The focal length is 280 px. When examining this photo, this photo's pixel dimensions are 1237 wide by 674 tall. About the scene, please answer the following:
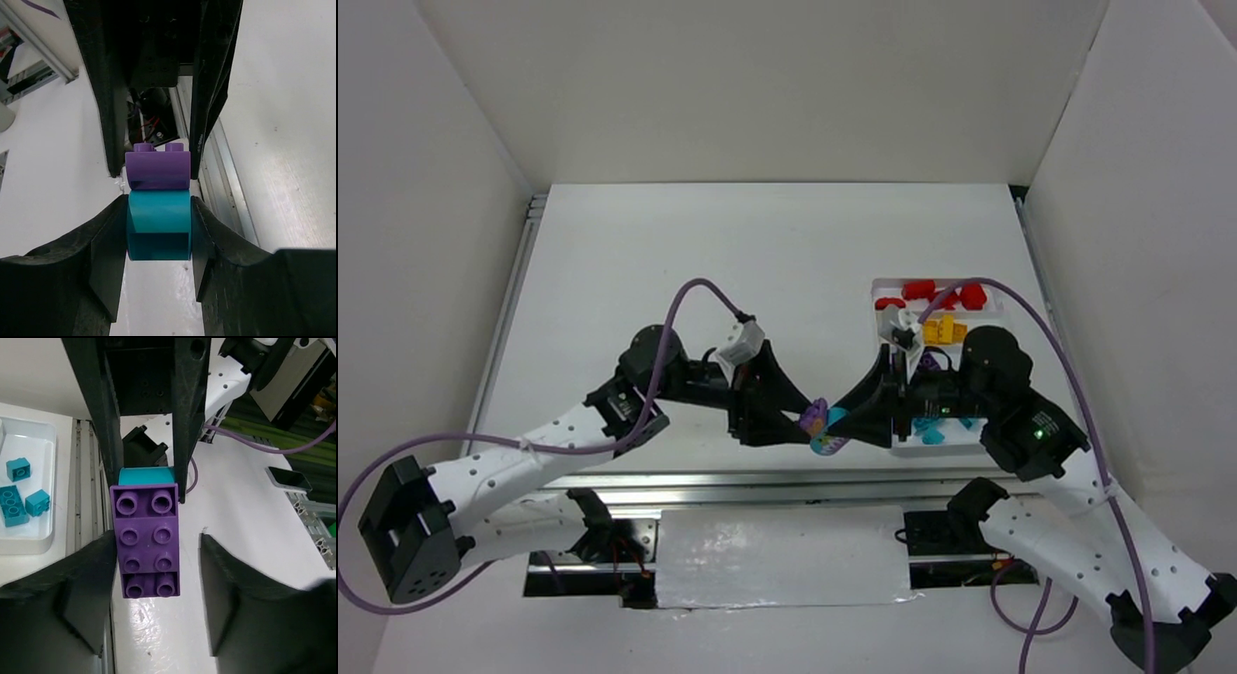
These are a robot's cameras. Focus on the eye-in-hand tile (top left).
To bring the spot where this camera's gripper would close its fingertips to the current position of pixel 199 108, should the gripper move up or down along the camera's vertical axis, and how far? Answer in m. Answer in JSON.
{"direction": "up", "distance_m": 0.050}

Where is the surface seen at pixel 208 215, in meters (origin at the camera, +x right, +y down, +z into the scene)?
(0.016, 0.019, 0.109)

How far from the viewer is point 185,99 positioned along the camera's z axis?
1.886 ft

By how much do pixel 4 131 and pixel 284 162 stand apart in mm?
802

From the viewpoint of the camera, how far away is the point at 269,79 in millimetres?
509

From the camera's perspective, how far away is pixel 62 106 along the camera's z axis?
29.99 inches

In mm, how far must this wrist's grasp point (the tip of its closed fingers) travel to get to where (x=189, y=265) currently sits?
293

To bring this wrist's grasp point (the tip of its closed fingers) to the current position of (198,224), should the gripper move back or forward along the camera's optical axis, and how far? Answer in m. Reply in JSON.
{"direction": "back", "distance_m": 0.046}

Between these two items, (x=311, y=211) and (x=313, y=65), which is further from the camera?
(x=313, y=65)

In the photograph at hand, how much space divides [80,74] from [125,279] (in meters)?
0.60

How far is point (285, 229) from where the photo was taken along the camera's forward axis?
38.1 cm

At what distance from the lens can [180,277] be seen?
0.41 m

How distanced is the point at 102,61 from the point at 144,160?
6.0cm

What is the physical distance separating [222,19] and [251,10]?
23.07 inches

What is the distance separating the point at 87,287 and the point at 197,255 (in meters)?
0.05

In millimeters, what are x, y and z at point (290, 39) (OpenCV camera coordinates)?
(242, -253, 532)

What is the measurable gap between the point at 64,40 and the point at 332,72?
2.130 ft

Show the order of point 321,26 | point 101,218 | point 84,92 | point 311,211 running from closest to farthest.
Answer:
point 101,218, point 311,211, point 321,26, point 84,92

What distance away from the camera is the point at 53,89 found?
82.6cm

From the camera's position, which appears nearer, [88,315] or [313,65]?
[88,315]

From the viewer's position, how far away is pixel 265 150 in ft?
1.47

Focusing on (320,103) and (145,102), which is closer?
(320,103)

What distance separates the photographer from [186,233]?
13.1cm

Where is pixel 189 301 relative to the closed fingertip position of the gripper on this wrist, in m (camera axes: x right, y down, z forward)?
(0.035, 0.171, 0.239)

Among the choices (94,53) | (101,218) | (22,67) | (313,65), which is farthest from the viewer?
(22,67)

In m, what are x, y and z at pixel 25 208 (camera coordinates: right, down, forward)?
(-0.328, 0.094, 0.632)

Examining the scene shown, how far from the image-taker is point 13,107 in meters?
0.89
